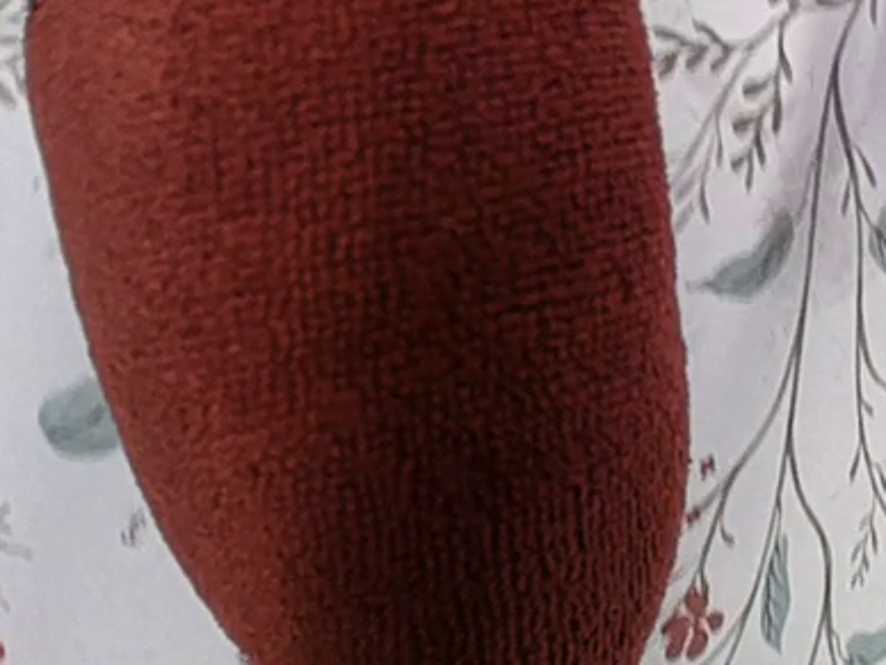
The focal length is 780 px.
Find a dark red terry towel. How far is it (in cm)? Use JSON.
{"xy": [341, 85], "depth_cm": 5.6}
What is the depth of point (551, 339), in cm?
6.1
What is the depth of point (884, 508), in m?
0.153
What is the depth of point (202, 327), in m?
0.058
